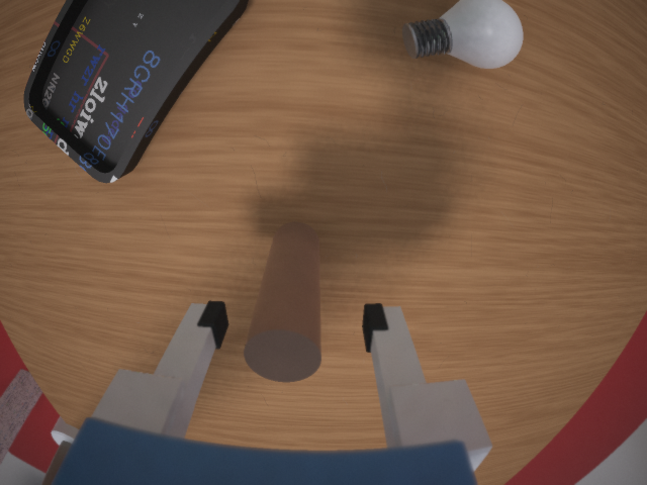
What translation of the gripper, in its own frame, lands the fingertips on the bulb?
1: left 71 mm; up 111 mm; forward 30 mm
2: right 71 mm; up 111 mm; forward 30 mm
3: left 71 mm; down 111 mm; forward 30 mm
4: right 71 mm; down 111 mm; forward 30 mm
-> 2: right 71 mm; up 111 mm; forward 30 mm
Distance, please: fingertips to the tray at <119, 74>.
1: 150 mm
2: 307 mm
3: 215 mm
4: 438 mm
-> 1: 150 mm
how far forward along the tool axis is the spot at <125, 45> relative to the finger tips
1: 109 mm
2: 55 mm
-> 2: 55 mm
Vertically, in the gripper's view, how far is the cylinder from the jaws' center line, in mm? A rough figure will do.
-> up 12 mm
Is the spot at <588, 298> beyond where the jaws end up after a 40 mm advance along their pointing direction?
1: No
2: Yes
-> 2: Yes
Give the along-axis distance from the fingertip plane to the spot at <586, 101>.
1: 132 mm
2: 62 mm
-> 2: 62 mm
